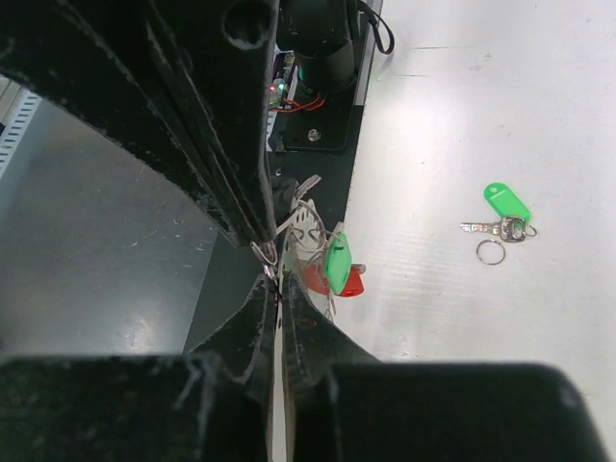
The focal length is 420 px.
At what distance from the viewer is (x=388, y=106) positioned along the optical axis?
459 mm

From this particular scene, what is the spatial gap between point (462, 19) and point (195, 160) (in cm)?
50.9

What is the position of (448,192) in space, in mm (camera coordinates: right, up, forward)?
(133, 36, 405)

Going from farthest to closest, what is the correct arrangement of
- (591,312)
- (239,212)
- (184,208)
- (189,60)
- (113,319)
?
(184,208) → (113,319) → (591,312) → (239,212) → (189,60)

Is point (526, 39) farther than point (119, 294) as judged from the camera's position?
Yes

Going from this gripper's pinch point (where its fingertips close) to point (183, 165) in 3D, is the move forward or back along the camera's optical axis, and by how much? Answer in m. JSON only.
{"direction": "back", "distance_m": 0.067}

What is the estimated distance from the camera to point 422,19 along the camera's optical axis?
501mm

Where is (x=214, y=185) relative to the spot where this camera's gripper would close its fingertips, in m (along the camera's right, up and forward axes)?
(-0.011, 0.029, -0.059)

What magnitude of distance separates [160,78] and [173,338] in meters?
0.372

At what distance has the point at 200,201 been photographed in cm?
9.4

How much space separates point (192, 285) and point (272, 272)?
0.968 ft

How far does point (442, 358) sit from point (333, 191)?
18.8 centimetres

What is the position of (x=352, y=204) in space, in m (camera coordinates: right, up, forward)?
(0.044, 0.026, 0.419)

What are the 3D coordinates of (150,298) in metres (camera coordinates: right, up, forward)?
(-0.162, -0.070, 0.417)

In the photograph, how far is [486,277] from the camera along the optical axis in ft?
1.202

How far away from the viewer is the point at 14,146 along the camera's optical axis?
55.0 cm

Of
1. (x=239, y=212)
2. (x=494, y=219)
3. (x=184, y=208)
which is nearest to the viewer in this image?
(x=239, y=212)

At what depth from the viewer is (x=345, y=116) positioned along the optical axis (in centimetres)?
45.4

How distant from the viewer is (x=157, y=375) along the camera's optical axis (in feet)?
0.104

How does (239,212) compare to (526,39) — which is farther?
(526,39)

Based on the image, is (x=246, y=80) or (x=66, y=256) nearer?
(x=246, y=80)

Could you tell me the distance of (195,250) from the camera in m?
0.430

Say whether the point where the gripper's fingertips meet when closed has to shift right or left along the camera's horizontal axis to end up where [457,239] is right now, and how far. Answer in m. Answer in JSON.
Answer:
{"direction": "right", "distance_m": 0.145}

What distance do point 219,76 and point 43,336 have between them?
466 millimetres

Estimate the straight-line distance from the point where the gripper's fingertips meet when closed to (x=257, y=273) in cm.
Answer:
26.3

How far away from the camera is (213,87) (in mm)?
66

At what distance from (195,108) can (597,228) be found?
15.73 inches
